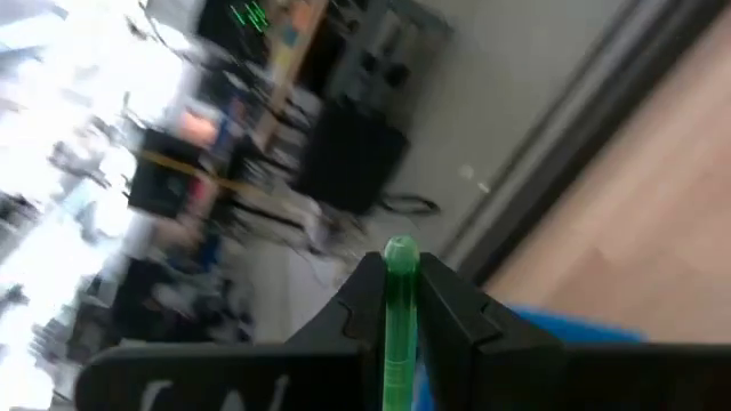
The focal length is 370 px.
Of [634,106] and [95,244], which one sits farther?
[95,244]

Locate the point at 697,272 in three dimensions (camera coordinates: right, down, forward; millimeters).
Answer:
(143, 28, 159)

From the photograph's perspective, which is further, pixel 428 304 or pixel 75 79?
pixel 75 79

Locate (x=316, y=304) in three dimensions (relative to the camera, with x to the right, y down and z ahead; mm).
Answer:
(-392, 728, 2811)

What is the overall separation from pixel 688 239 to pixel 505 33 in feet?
6.423

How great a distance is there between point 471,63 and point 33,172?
444.3 cm

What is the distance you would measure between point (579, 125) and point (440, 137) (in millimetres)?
1872

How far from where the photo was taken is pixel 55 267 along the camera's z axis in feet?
13.949

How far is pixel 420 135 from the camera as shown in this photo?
2250 mm

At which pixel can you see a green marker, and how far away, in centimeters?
[399, 299], 9.7 centimeters

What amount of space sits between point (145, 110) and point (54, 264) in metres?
2.205

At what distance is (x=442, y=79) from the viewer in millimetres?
2241

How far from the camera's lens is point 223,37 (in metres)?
3.495

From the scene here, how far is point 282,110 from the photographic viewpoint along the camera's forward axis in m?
2.681

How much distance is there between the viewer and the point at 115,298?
4.387 meters

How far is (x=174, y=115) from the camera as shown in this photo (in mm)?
3660

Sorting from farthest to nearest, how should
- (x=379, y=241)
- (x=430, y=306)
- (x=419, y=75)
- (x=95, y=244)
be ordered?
(x=95, y=244)
(x=419, y=75)
(x=379, y=241)
(x=430, y=306)

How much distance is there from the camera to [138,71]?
3.536 m
